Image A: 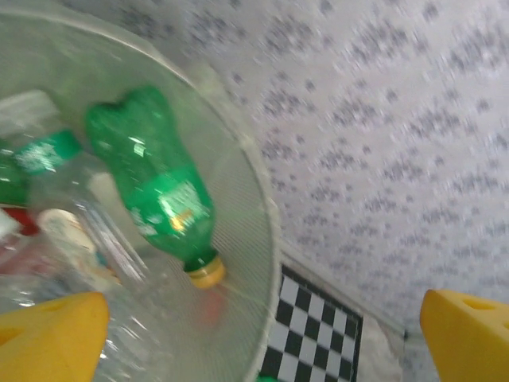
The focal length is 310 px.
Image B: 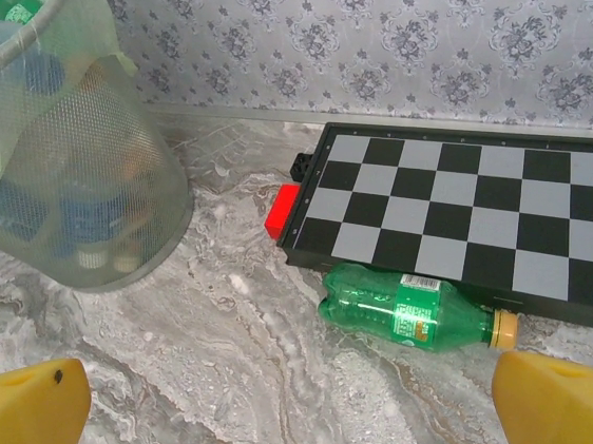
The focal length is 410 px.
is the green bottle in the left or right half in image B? Right
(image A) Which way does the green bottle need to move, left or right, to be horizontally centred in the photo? Right
